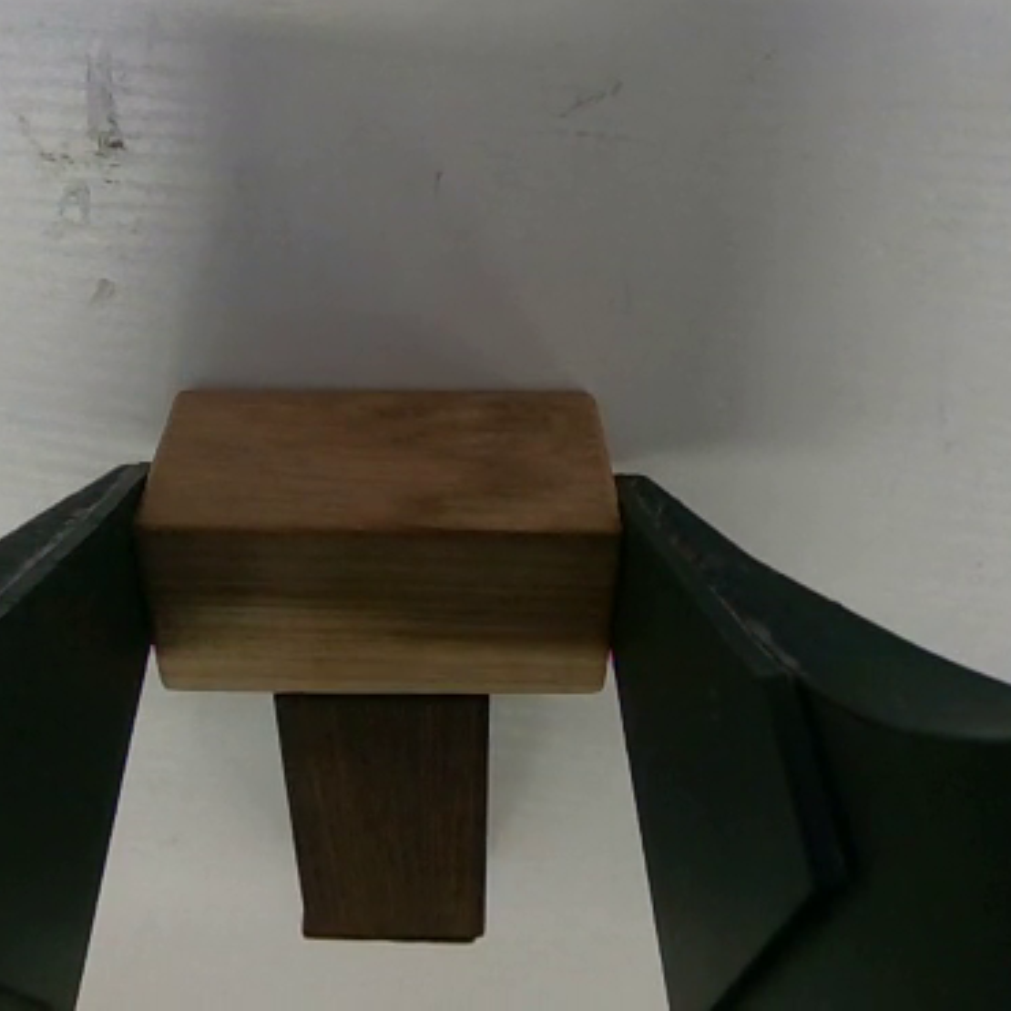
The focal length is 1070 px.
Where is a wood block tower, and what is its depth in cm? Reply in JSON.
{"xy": [389, 815], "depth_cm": 15.8}
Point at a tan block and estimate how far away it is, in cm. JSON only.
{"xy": [381, 534], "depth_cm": 12.8}
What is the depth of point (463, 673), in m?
0.14
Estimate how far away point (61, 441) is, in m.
0.16
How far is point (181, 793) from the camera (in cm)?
20.3
